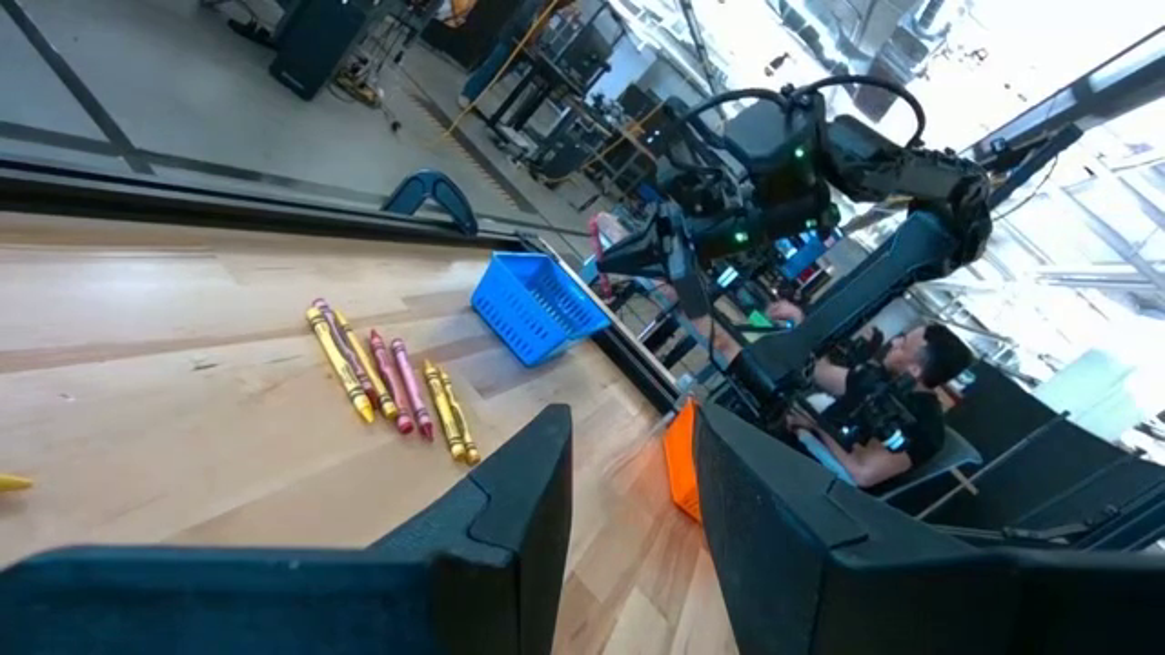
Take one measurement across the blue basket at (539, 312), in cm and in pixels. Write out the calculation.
Actual size: about 10.7 cm
Opposite edges: (491, 258), (569, 343)
Apparent size = sqrt((569 - 491)^2 + (343 - 258)^2) = 115 px
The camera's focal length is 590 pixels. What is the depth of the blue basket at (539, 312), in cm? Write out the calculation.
Depth = focal length * actual size / apparent size = 590 * 10.7 / 115 = 54.9 cm
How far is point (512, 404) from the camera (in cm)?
49.6
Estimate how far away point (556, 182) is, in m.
4.720
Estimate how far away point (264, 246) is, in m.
0.403
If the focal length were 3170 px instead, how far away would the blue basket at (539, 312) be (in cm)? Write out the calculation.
Depth = focal length * actual size / apparent size = 3170 * 10.7 / 115 = 294.9 cm
